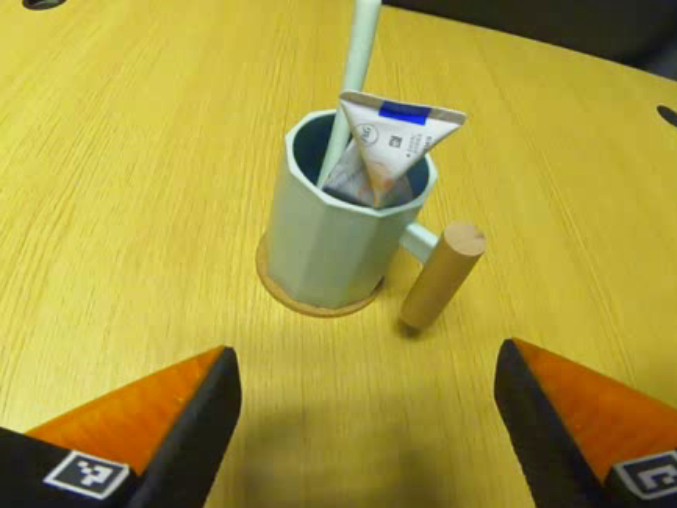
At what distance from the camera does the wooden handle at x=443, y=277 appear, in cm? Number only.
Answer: 23.6
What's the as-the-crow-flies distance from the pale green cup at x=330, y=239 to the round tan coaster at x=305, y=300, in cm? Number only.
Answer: 7.6
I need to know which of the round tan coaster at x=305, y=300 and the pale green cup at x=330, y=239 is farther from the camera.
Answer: round tan coaster
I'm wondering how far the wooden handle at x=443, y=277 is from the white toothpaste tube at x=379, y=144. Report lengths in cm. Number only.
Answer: 8.6
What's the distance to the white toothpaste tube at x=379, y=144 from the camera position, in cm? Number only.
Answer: 18.5
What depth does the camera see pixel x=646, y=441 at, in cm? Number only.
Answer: 9.0
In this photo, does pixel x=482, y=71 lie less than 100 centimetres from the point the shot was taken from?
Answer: Yes.
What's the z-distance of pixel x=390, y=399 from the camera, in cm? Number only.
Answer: 29.3
